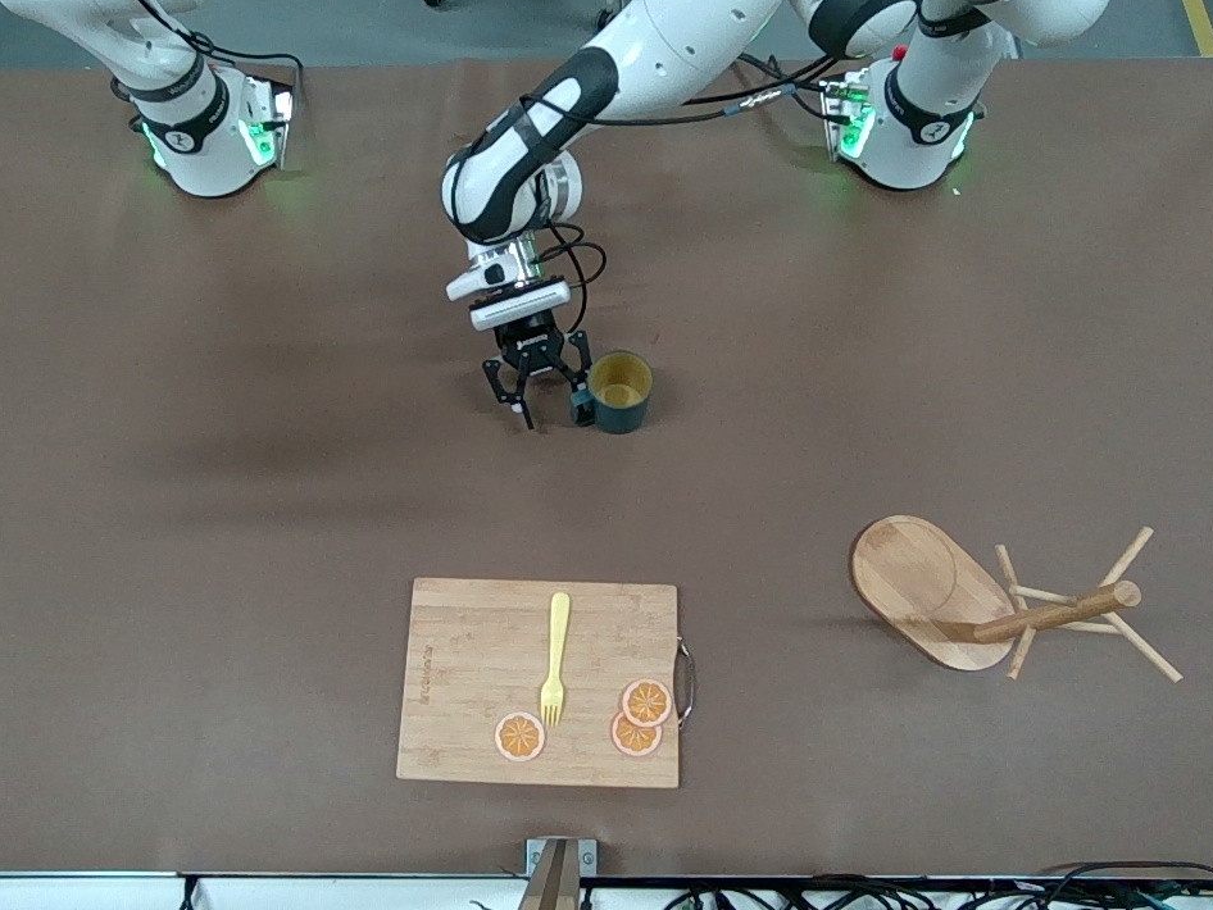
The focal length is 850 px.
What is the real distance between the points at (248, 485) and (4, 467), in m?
0.335
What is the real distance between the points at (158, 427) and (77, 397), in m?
0.127
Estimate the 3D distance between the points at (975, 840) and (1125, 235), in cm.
89.2
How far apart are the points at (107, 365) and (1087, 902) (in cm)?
139.5
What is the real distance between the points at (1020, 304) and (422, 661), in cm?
96.2
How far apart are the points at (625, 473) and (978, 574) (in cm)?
45.9
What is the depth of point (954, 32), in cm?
104.6
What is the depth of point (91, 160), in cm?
132.1
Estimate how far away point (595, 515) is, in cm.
110.6
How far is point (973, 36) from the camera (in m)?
1.044
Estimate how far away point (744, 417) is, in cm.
115.3
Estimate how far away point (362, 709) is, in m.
1.027
